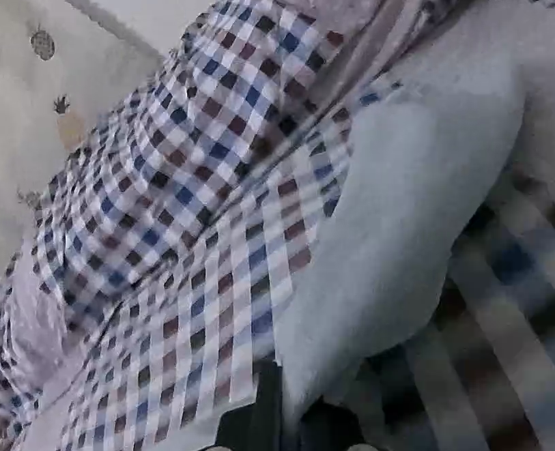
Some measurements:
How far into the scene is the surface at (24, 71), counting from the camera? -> Looks like 99.1 centimetres.
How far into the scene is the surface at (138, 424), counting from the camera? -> Looks like 41.7 centimetres.
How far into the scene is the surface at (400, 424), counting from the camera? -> Looks like 21.4 centimetres.
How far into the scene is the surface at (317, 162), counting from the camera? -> Looks like 52.4 centimetres.
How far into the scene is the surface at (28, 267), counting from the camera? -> Looks like 72.9 centimetres.
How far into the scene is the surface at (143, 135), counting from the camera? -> Looks like 65.9 centimetres.
